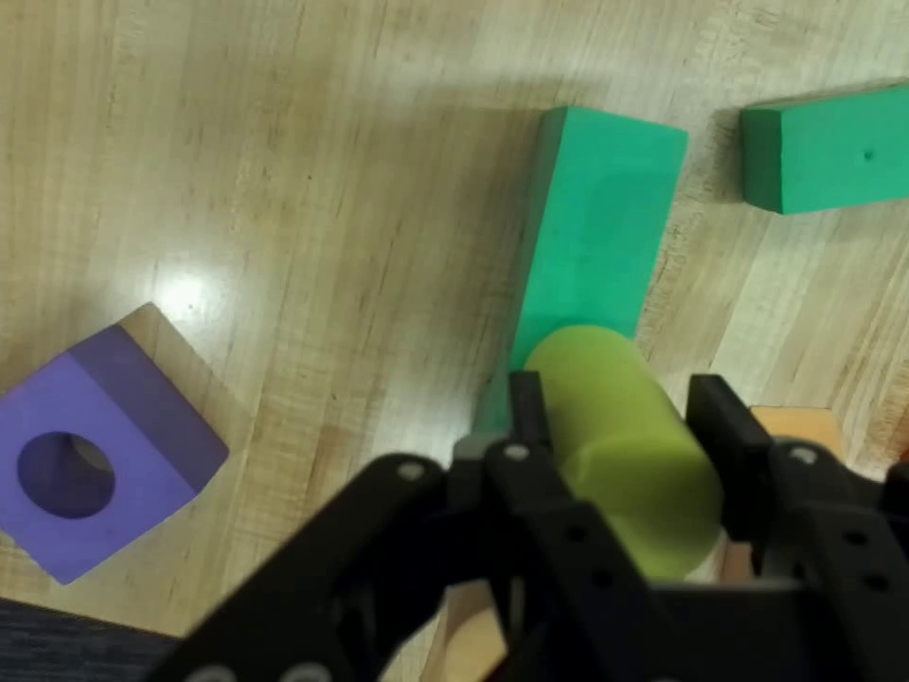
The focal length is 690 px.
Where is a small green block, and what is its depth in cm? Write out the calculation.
Location: (894, 143)
Edges: (867, 92), (884, 200)
Size in pixels = √((884 - 867)² + (200 - 92)²) = 109 px
True size ≈ 3.7 cm
Distance from the camera = focal length · true size / size in pixels = 690 · 3.7 / 109 = 23.4 cm
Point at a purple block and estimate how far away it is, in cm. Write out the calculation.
Location: (73, 512)
Edges: (25, 381), (141, 533)
Size in pixels = √((141 - 25)² + (533 - 381)²) = 191 px
True size ≈ 7.3 cm
Distance from the camera = focal length · true size / size in pixels = 690 · 7.3 / 191 = 26.4 cm
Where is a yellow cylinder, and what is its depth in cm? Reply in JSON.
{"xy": [632, 462], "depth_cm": 14.3}
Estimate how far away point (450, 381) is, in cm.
30.6
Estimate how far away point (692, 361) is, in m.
0.30
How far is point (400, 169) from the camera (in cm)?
27.9
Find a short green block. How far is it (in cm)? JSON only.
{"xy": [608, 157], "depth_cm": 20.2}
